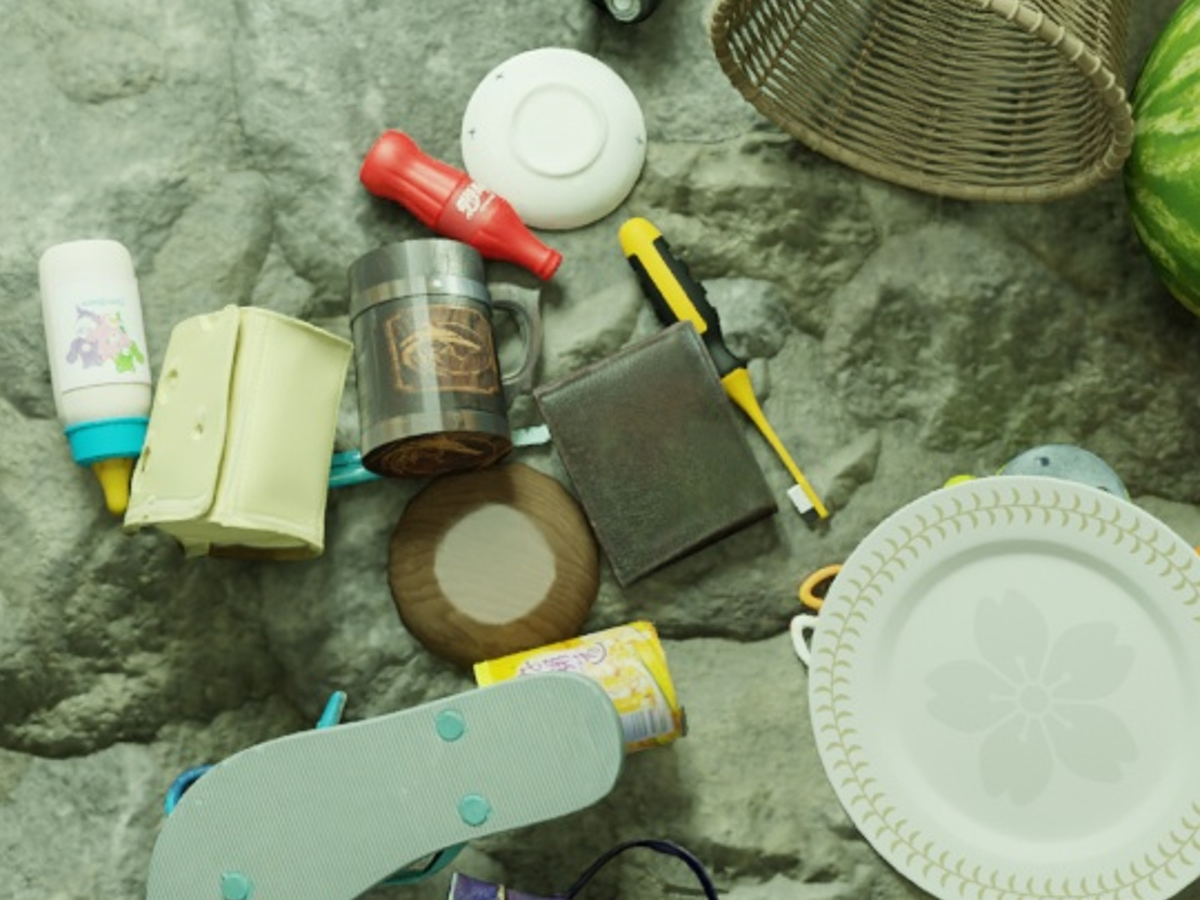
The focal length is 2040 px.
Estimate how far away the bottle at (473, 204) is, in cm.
112.3
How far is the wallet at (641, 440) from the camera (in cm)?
110.8
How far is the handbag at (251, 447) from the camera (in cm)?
105.5
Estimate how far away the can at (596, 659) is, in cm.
108.0
